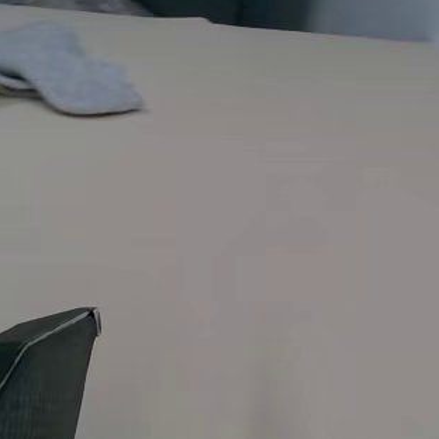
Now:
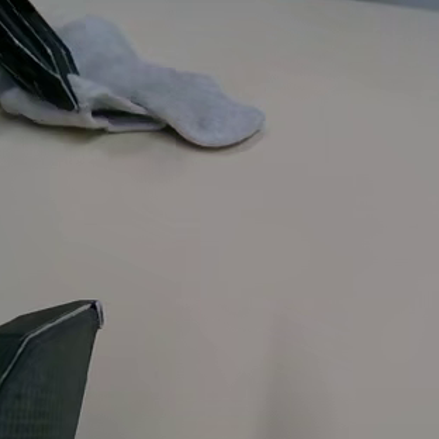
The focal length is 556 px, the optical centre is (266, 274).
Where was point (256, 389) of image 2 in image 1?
out of view
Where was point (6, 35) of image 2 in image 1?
moved
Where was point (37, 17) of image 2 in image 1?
moved
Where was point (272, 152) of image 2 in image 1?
[221, 202]
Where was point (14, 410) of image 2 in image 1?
on the gripper
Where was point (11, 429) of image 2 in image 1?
on the gripper
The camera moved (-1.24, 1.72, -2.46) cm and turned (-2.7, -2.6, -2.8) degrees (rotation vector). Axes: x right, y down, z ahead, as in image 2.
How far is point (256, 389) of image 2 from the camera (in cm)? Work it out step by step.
In image 1: out of view, so can't triangulate
Estimated depth ~ 18.7 cm
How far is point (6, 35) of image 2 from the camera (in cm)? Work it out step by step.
In image 1: it moved, so can't triangulate
Estimated depth ~ 27.8 cm
